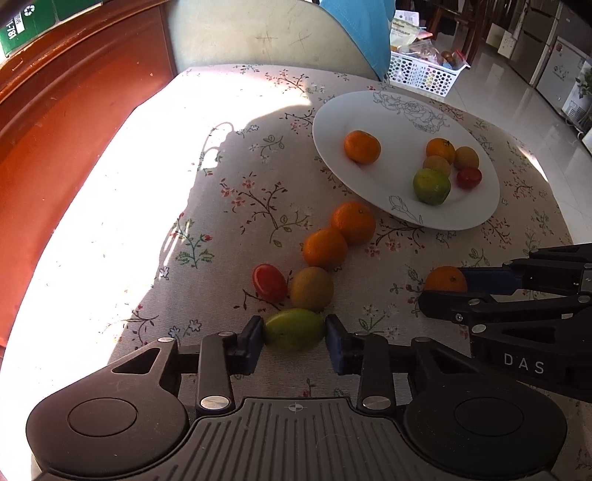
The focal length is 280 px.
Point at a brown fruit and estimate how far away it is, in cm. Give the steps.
Location: (312, 289)
Edge pixels: (290, 283), (333, 293)
Apparent size = √((333 - 290)² + (293 - 283)²) = 44 px
True size ≈ 2.7 cm
Depth = focal length × true size / apparent size = 280 × 2.7 / 44 = 17.2 cm
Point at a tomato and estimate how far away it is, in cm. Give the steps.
Location: (269, 282)
Edge pixels: (260, 264), (279, 303)
Apparent size = √((279 - 260)² + (303 - 264)²) = 43 px
True size ≈ 2.7 cm
Depth = focal length × true size / apparent size = 280 × 2.7 / 43 = 17.6 cm
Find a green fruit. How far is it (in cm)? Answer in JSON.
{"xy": [295, 330], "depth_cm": 13.4}
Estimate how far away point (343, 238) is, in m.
0.184
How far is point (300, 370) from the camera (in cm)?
15.5
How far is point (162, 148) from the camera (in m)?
0.247
